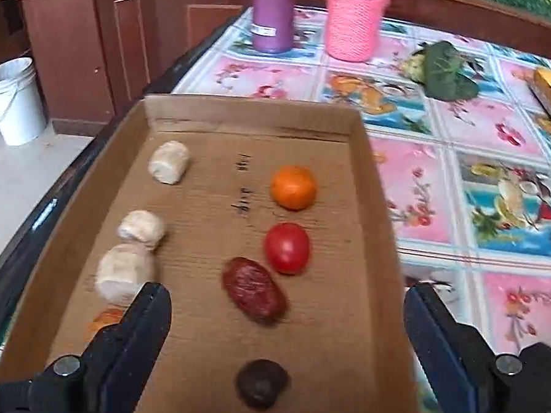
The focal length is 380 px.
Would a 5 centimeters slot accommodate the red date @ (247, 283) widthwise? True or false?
True.
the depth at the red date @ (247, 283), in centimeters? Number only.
20.3
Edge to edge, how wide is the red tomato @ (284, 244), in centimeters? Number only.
2.8
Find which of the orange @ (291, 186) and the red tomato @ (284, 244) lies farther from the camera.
orange
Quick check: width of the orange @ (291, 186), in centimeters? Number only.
3.3
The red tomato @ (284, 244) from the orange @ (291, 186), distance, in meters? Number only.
0.055
